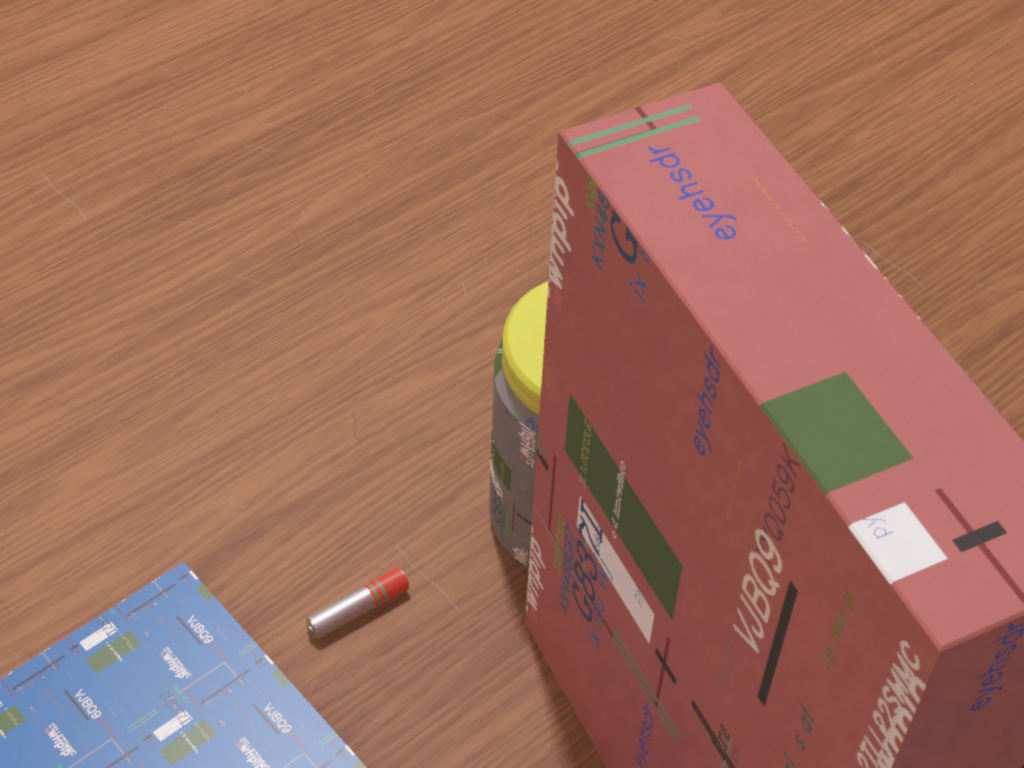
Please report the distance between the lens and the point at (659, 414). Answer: 0.501 m.
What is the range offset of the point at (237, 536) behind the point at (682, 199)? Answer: 0.248 m.
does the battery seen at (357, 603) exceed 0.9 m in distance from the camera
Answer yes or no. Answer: No.
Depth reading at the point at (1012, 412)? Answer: 0.790 m.
